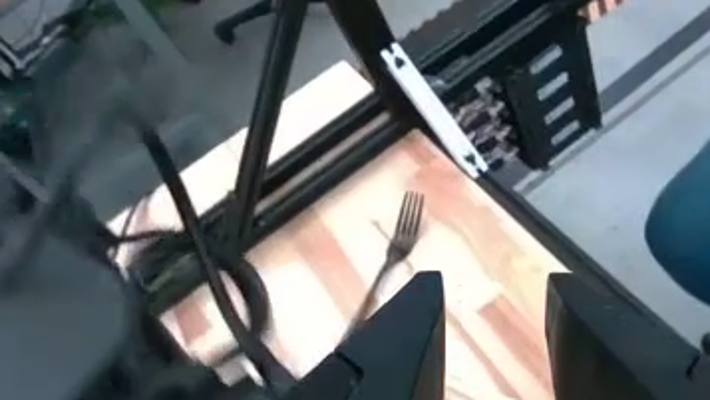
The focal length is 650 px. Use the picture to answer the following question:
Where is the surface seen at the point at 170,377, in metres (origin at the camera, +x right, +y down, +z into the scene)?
(-0.078, 0.076, 0.291)

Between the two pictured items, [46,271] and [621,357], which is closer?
[621,357]

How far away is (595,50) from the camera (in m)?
1.78

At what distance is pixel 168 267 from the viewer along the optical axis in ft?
2.31

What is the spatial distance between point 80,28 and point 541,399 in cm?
281.2

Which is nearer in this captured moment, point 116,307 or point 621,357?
point 621,357

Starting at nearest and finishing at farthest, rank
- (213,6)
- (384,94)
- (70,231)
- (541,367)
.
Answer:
(70,231) < (541,367) < (384,94) < (213,6)

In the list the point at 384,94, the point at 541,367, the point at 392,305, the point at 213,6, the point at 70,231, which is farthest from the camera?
the point at 213,6

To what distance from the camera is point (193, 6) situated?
2.76m

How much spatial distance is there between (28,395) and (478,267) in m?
0.39

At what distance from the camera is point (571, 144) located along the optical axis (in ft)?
2.67

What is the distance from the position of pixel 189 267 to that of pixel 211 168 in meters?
0.16

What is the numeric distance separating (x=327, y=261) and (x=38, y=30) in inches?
101.45

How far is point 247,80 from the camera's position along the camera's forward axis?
224.5 centimetres

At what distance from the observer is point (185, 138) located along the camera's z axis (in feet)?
7.12

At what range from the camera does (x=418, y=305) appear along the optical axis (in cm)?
9.0

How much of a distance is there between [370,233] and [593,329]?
55.6 cm

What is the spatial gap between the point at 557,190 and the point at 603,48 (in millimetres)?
513

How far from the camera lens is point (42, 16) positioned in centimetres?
281.6

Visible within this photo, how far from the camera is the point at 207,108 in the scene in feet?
7.29

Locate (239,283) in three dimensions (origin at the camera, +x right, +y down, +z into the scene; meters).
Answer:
(-0.109, 0.081, 0.649)

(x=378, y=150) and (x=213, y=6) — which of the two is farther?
(x=213, y=6)

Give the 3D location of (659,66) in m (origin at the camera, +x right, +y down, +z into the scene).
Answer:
(0.826, -0.361, 1.650)
